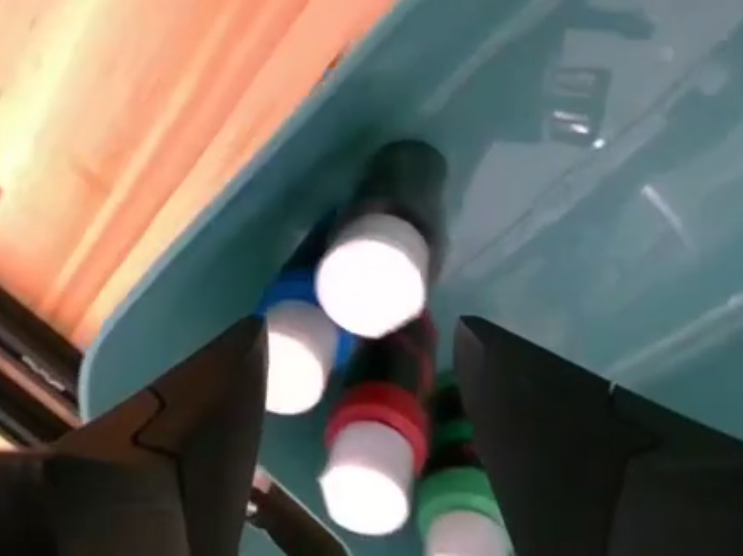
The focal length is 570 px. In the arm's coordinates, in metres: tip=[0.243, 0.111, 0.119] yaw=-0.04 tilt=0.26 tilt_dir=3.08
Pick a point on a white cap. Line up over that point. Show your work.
White cap: at (372, 271)
Going straight down, the gripper lands at: (384, 292)
Offset right in the image ≈ -0.003 m
Offset up in the image ≈ 0.005 m
Image right, in the arm's axes = (cos(yaw), sin(yaw)) = (cos(-0.04), sin(-0.04)) = (0.999, -0.040)
Image up, in the arm's axes = (-sin(yaw), cos(yaw)) = (0.040, 0.999)
Move = offset right * image right + offset up * image up = -0.003 * (0.999, -0.040) + 0.005 * (0.040, 0.999) = (-0.003, 0.005) m
New position = tip + move = (0.243, 0.111) + (-0.003, 0.005) = (0.240, 0.116) m
Distance to move = sqrt((-0.003)^2 + 0.005^2) = 0.006 m
Lined up before the move (within 0.02 m)? 0.006 < 0.02, so yes
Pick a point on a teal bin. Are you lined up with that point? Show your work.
Teal bin: at (620, 67)
Going straight down, the gripper lands at: (384, 292)
Offset right in the image ≈ 0.064 m
Offset up in the image ≈ 0.048 m
Image right, in the arm's axes = (cos(yaw), sin(yaw)) = (cos(-0.04), sin(-0.04)) = (0.999, -0.040)
Image up, in the arm's axes = (-sin(yaw), cos(yaw)) = (0.040, 0.999)
Move = offset right * image right + offset up * image up = 0.064 * (0.999, -0.040) + 0.048 * (0.040, 0.999) = (0.066, 0.045) m
New position = tip + move = (0.243, 0.111) + (0.066, 0.045) = (0.309, 0.156) m
Distance to move = sqrt(0.066^2 + 0.045^2) = 0.080 m
Lined up (within 0.02 m)? 0.080 >= 0.02, so no
